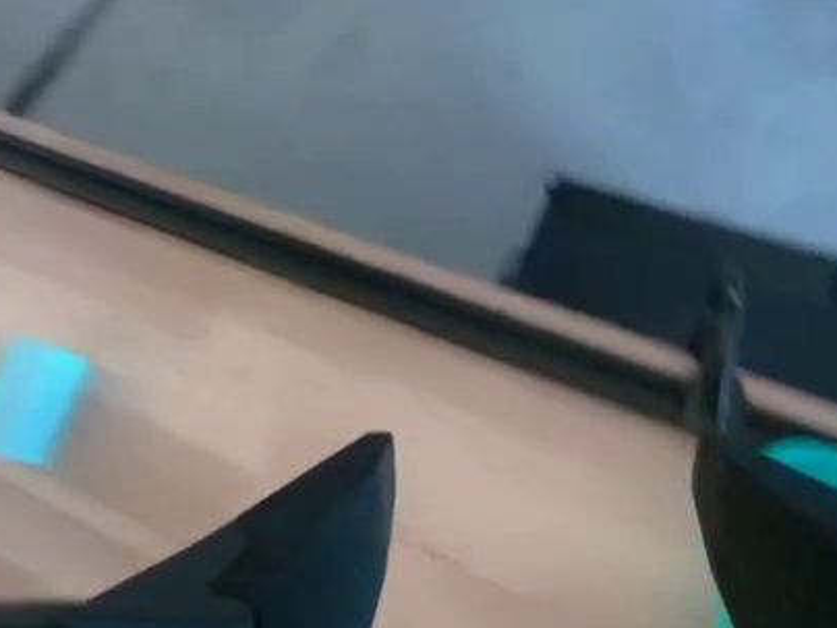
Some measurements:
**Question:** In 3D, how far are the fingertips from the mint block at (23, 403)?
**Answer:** About 0.348 metres from the mint block at (23, 403).

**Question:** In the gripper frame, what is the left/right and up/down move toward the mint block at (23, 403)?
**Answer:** Go 0.253 metres left and 0.091 metres down.

